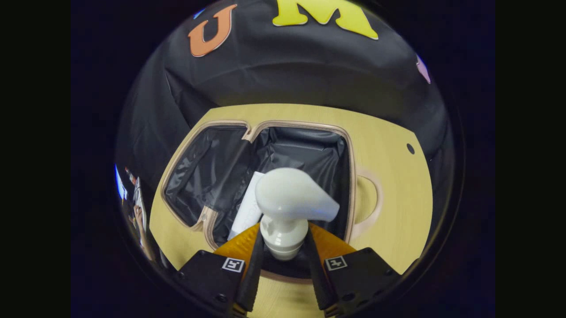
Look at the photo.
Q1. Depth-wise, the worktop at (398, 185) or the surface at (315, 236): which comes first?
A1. The surface at (315, 236) is closer.

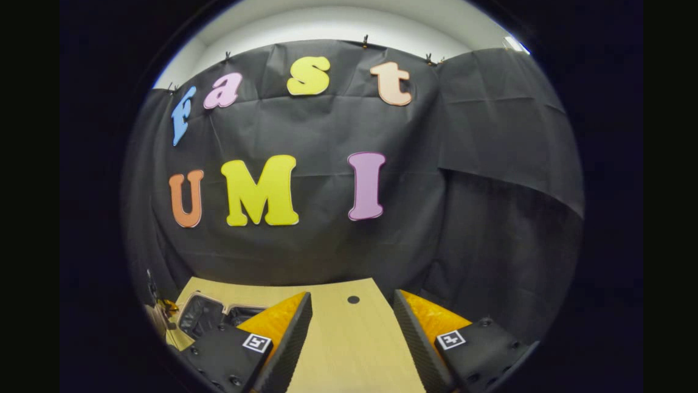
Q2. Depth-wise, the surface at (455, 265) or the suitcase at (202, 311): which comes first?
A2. The suitcase at (202, 311) is closer.

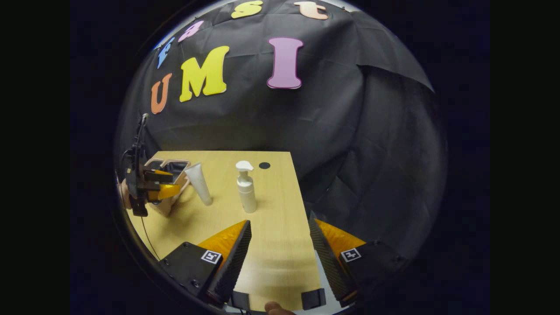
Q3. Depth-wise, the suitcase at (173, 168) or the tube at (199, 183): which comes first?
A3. The tube is closer.

